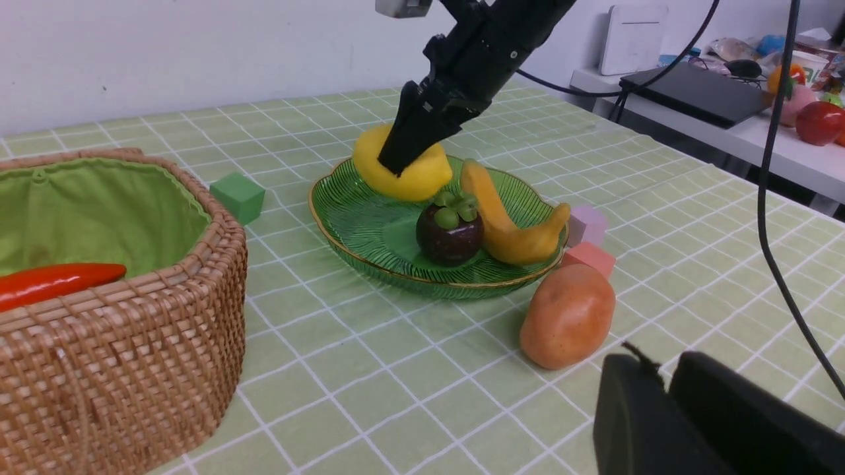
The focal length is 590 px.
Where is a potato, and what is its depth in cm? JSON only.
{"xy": [568, 315], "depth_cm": 42.4}
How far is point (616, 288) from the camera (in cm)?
57.2
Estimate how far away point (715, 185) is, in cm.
85.7
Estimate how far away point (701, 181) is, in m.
0.858
